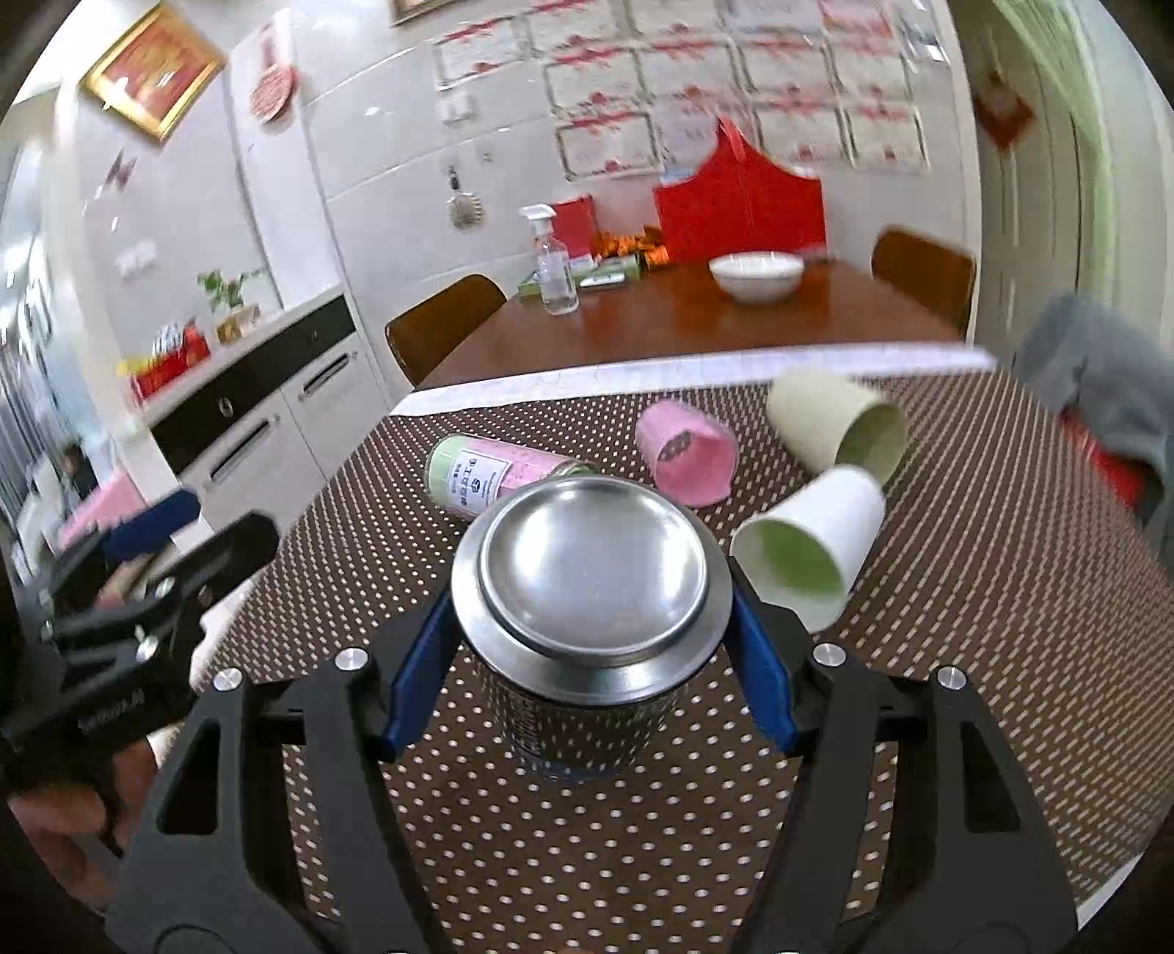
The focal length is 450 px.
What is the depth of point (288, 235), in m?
1.23
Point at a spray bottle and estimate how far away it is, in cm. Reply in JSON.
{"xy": [560, 296], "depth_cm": 82.3}
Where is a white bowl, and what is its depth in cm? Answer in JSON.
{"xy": [752, 276], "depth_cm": 65.1}
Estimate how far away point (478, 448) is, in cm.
32.6
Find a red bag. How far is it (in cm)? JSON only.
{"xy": [739, 203], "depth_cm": 90.1}
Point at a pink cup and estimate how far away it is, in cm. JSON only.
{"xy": [690, 452], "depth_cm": 33.6}
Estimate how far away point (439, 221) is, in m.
1.21
